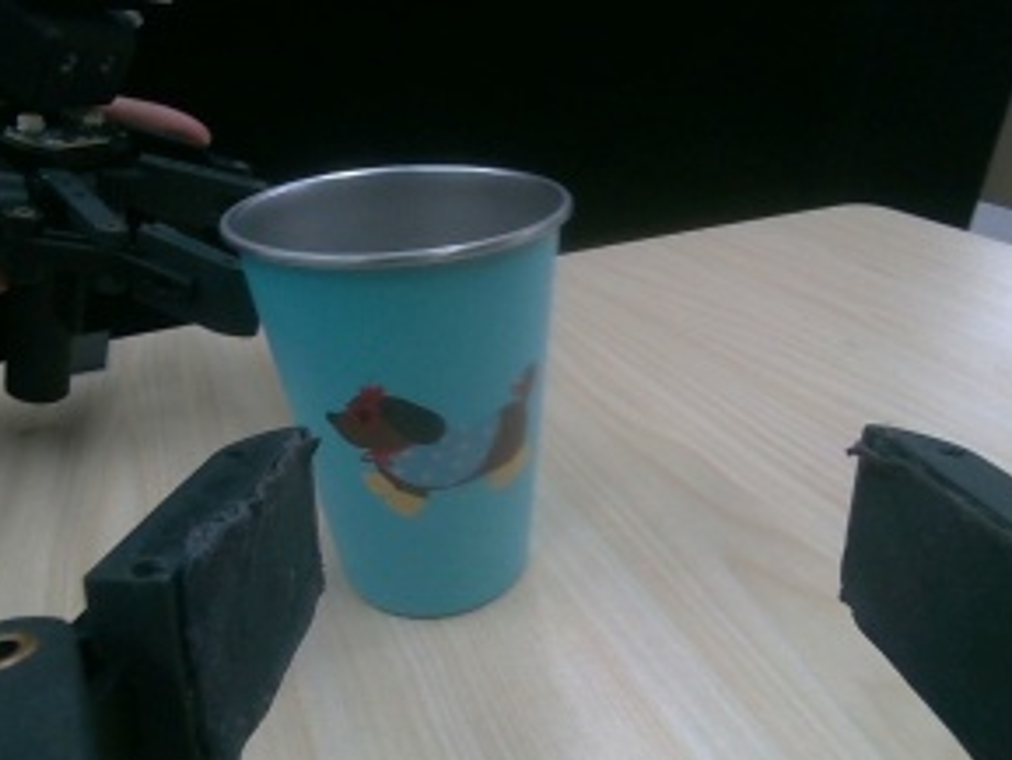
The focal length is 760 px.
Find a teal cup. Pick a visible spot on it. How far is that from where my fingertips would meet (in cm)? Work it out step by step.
Where the fingertips would meet: pixel (573, 464), depth ≈ 11.2 cm
Teal cup: pixel (407, 411), depth ≈ 18.0 cm
Ahead = object depth - fingertip depth = 18.0 - 11.2 = 6.8 cm
Right of the fingertips ≈ -3.4 cm
Down from the fingertips ≈ -0.8 cm
Distance = sqrt(ahead^2 + right^2 + down^2) = sqrt(6.8^2 + (-3.4)^2 + (-0.8)^2) = 7.6 cm
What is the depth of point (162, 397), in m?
0.349
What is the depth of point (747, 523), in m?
0.257
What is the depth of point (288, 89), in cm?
77.4
